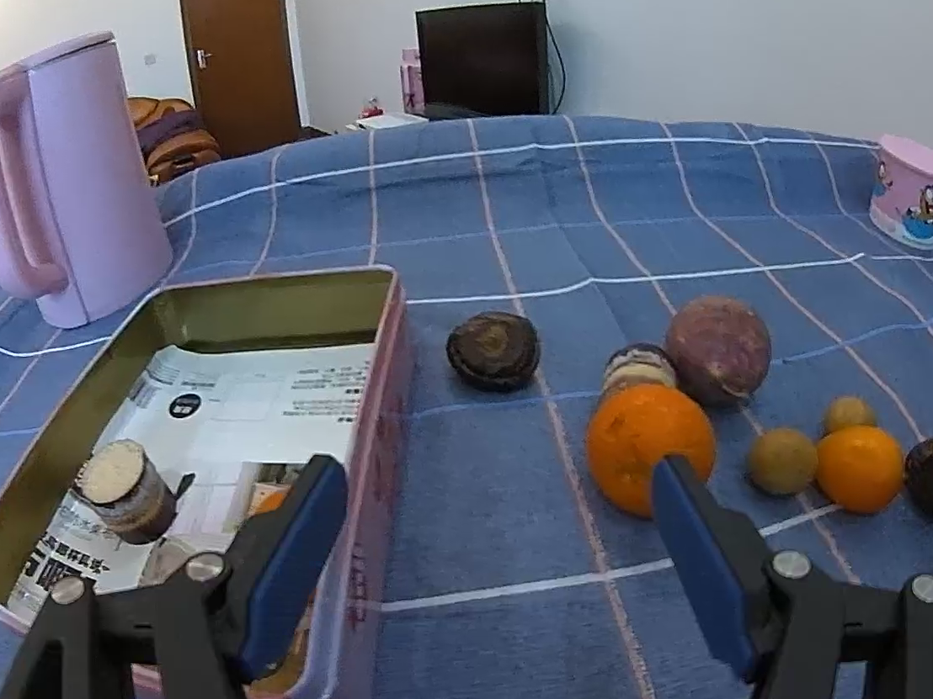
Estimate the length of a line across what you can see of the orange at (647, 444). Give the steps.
Actual size ≈ 4.5 cm
Edge pixels: (594, 480), (702, 409)
Size in the image = √((702 - 594)² + (480 - 409)²) = 129 px
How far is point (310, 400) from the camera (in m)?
0.23
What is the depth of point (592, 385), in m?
0.24
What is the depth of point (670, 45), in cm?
124.6
